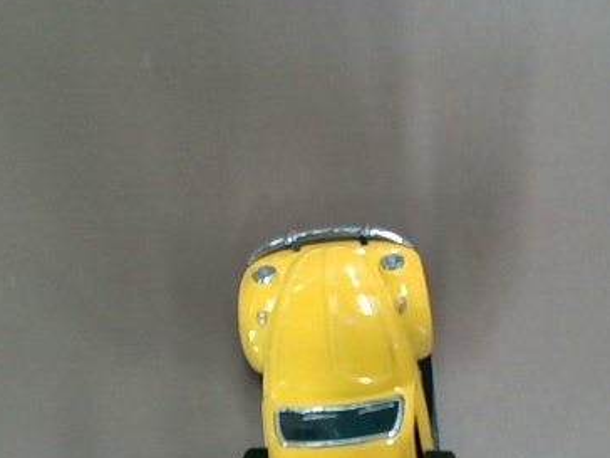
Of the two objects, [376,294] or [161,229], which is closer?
[376,294]

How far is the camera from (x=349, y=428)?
0.141 metres

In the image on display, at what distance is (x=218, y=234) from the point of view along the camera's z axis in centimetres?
17.5

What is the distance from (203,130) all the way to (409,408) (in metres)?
0.087

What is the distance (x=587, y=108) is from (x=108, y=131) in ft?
0.402

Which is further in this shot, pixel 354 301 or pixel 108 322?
pixel 108 322

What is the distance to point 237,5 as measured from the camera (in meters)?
0.166

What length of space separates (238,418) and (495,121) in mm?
106

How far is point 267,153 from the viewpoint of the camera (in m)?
0.170

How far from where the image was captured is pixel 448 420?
174 mm

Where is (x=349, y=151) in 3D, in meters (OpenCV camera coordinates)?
(0.012, -0.020, 0.168)

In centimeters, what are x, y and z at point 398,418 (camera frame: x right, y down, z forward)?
(2.1, 4.2, 14.1)

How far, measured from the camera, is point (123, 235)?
7.02 inches

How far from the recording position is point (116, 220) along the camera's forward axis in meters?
0.178

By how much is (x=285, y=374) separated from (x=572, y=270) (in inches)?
3.16

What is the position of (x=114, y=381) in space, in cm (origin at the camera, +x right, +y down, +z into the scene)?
(-5.1, 4.2, 18.5)

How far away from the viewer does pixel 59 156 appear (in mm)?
177

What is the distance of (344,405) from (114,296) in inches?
2.90

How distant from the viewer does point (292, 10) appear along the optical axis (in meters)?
0.165

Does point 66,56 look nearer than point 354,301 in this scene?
No
